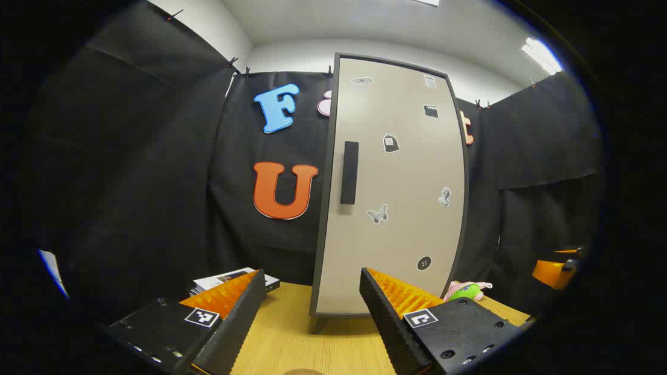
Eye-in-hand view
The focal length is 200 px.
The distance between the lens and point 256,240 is 791 millimetres.
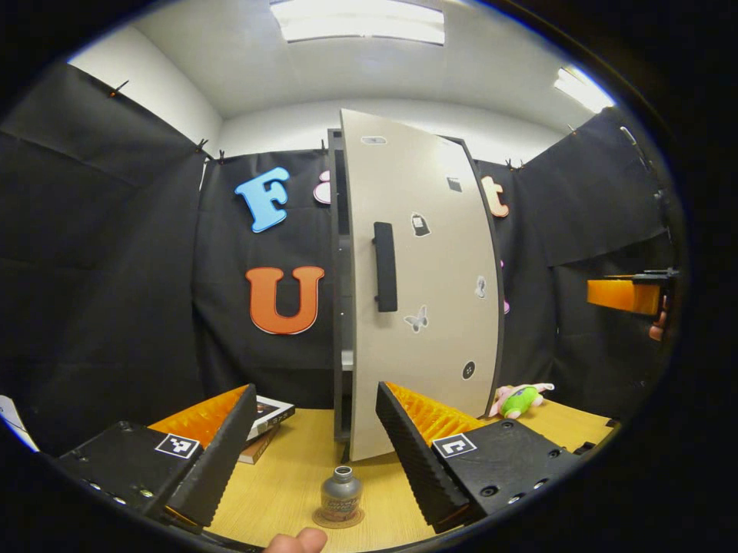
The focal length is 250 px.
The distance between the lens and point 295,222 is 954 millimetres.
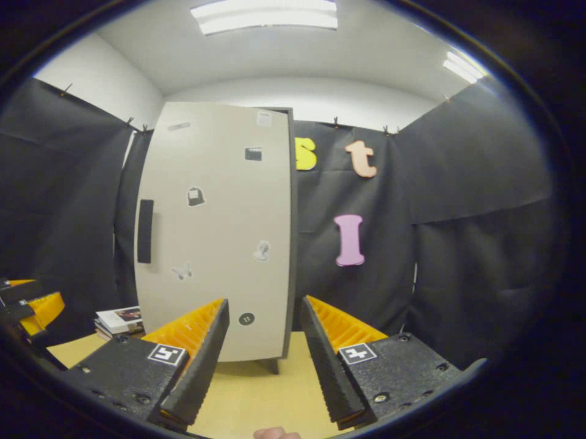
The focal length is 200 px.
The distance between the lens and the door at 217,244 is 381 millimetres.
